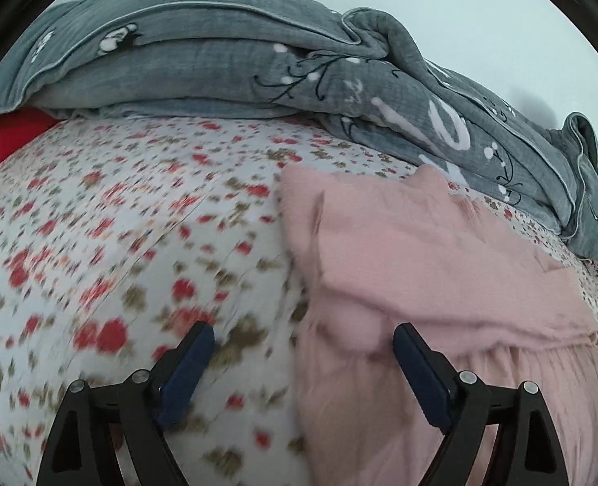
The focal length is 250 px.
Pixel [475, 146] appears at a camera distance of 30 centimetres.
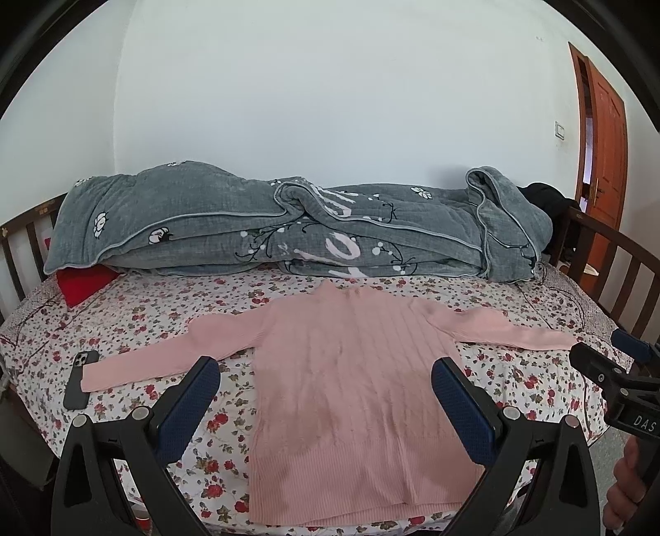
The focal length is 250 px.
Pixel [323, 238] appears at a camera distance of 65 centimetres.
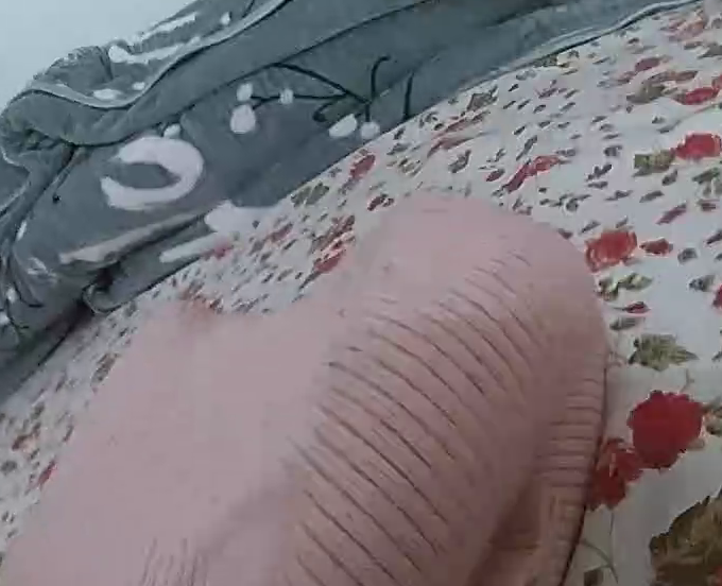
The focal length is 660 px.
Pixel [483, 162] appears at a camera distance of 34 centimetres.
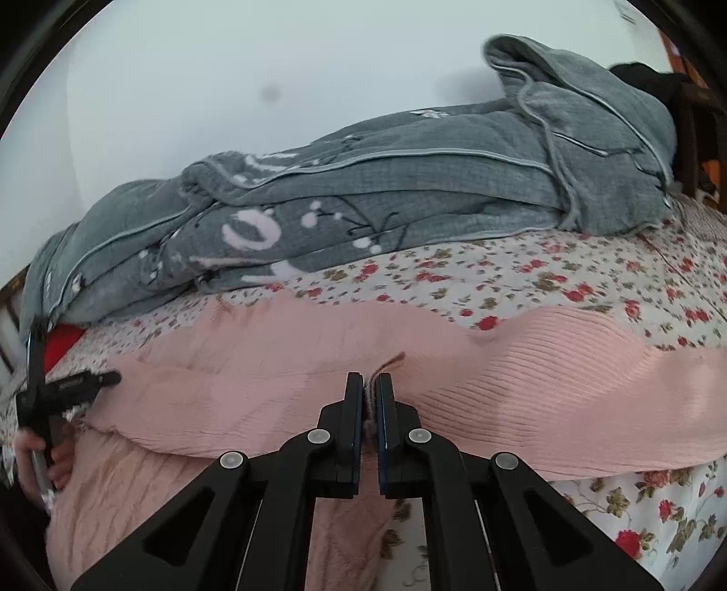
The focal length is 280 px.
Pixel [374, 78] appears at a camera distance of 51 centimetres.
